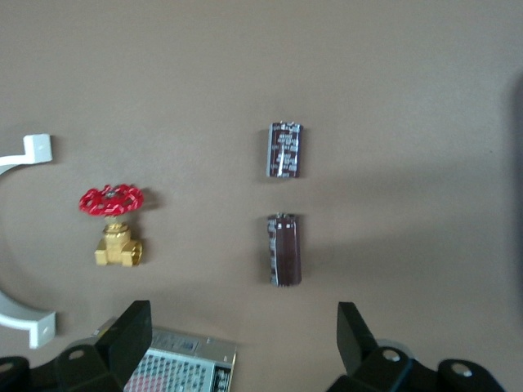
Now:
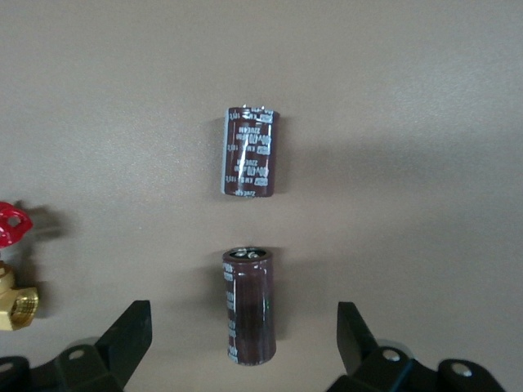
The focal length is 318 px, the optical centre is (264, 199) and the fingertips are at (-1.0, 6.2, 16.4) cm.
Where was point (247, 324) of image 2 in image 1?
[283, 259]
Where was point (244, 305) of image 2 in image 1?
[281, 247]
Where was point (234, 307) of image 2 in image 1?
[275, 248]
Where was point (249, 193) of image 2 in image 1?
[285, 175]
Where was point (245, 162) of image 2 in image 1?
[284, 155]
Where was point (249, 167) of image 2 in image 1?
[286, 158]
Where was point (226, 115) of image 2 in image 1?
[270, 127]
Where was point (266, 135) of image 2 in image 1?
[295, 140]
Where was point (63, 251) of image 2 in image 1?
[159, 217]
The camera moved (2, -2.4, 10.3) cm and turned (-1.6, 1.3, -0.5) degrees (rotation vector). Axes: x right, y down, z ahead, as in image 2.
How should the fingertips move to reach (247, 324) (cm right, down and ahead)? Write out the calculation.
Match in image 1: (283, 259)
Lens distortion: small
Without the rotation = (283, 259) rotated by (1.6, -1.3, 0.5) degrees = (275, 250)
Parallax in y = 250 - 324 = -74 px
Pixels from centre = 250 - 199 = 51 px
Depth = (focal length × move down - pixels from centre × move ahead) / parallax = (318 × (-2.4) - 51 × 10.3) / (-74) = (-763.2 - 525.3) / (-74) = -1288.5 / (-74) = 17.4 cm
Right of the camera = (x - centre x) × depth / focal length = (247 - 264) × 17.4 / 318 = -0.9 cm
Down from the camera = (y - centre y) × depth / focal length = (324 - 199) × 17.4 / 318 = 6.8 cm
From the fingertips = (right, down, depth) - fingertips = (-0.9, 6.8, 17.4) - (-1.0, 6.2, 16.4) = (0.1, 0.6, 1.0) cm
Between the fingers? maybe
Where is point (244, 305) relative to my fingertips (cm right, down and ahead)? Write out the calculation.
Match in image 1: (281, 247)
Lens distortion: small
Without the rotation = (281, 247) rotated by (1.6, -1.3, 0.5) degrees = (273, 238)
Parallax in y = 238 - 305 = -67 px
Pixels from centre = 238 - 199 = 39 px
Depth = (focal length × move down - pixels from centre × move ahead) / parallax = (318 × (-2.4) - 39 × 10.3) / (-67) = (-763.2 - 401.7) / (-67) = -1164.9 / (-67) = 17.4 cm
Right of the camera = (x - centre x) × depth / focal length = (244 - 264) × 17.4 / 318 = -1.1 cm
Down from the camera = (y - centre y) × depth / focal length = (305 - 199) × 17.4 / 318 = 5.8 cm
From the fingertips = (right, down, depth) - fingertips = (-1.1, 5.8, 17.4) - (-1.0, 6.2, 16.4) = (-0.1, -0.4, 1.0) cm
Between the fingers? maybe
